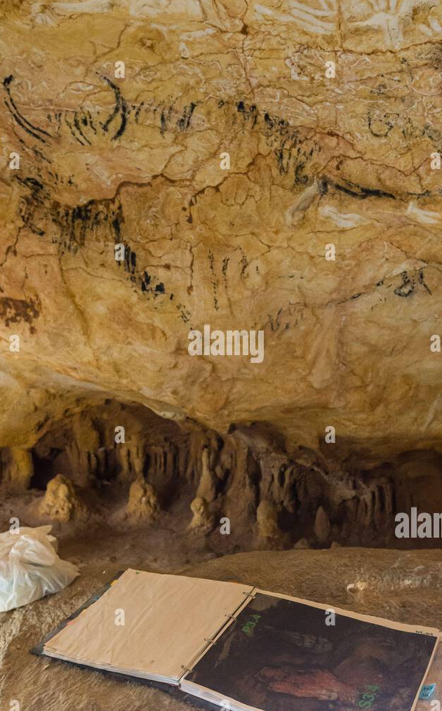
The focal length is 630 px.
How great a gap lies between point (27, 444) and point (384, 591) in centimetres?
380

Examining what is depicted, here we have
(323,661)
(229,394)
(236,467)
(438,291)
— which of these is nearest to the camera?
(323,661)

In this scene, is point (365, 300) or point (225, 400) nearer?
point (365, 300)

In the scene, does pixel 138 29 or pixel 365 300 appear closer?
pixel 138 29

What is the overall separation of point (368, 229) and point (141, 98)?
126cm

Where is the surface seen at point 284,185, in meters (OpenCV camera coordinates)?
(0.31, -0.83, 3.10)

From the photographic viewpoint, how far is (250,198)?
10.5 feet

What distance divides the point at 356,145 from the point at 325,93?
0.90 ft

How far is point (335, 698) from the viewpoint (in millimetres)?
2098

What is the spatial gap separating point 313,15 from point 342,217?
0.95m

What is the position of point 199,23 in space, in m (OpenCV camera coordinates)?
(-0.09, -1.35, 2.59)

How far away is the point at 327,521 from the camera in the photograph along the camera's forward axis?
4838mm

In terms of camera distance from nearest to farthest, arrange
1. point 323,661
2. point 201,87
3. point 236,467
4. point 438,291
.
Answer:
point 323,661 → point 201,87 → point 438,291 → point 236,467

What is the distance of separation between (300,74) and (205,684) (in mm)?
2465

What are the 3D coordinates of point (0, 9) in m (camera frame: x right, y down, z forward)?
(-0.90, -1.41, 2.62)

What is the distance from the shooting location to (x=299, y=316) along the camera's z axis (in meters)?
3.67

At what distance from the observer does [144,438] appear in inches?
225

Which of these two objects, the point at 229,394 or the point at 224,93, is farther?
the point at 229,394

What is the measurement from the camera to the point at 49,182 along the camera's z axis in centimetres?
339

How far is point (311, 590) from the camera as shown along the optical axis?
291 cm

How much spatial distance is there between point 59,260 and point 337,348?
170 centimetres

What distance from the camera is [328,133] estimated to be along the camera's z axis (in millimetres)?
2882

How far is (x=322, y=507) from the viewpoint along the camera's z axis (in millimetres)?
4904
